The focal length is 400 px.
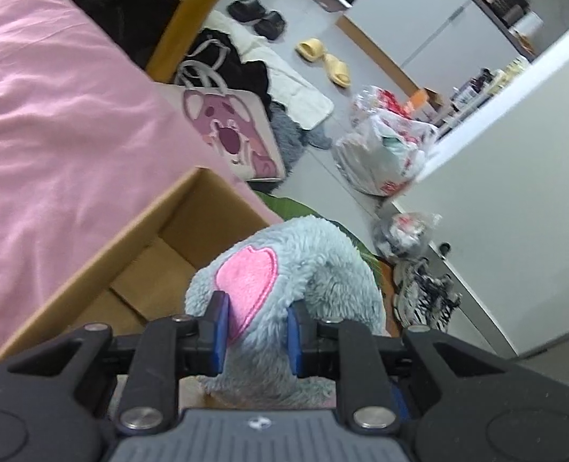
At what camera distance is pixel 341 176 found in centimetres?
137.2

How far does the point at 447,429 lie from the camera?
57 mm

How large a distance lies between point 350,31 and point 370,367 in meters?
2.477

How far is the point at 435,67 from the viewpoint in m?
2.072

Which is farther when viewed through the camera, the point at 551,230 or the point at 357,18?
the point at 357,18

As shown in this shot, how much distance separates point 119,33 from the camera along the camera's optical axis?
0.877 metres

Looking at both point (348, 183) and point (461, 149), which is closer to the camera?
point (461, 149)

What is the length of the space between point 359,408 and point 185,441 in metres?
0.031

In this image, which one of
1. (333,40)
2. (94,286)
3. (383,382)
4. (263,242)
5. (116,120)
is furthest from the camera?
(333,40)

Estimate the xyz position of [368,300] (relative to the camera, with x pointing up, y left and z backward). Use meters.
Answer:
(-0.029, -0.035, -0.158)

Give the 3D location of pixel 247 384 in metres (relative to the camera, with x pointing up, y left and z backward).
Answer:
(-0.057, 0.013, -0.138)

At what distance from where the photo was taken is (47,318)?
172 mm

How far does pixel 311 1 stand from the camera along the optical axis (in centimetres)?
221.5

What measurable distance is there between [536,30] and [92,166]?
2458 millimetres

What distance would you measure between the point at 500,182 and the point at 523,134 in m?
0.182

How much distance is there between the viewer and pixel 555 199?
3.498 ft

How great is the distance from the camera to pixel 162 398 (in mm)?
66

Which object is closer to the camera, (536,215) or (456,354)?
(456,354)

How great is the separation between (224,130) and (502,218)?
944mm

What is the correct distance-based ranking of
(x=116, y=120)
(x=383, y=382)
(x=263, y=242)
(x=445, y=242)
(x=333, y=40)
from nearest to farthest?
(x=383, y=382), (x=263, y=242), (x=116, y=120), (x=445, y=242), (x=333, y=40)

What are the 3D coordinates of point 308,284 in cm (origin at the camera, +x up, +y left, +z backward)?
(-1.9, -0.9, -14.3)

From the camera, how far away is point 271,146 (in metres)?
1.082

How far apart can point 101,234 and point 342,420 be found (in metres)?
0.279
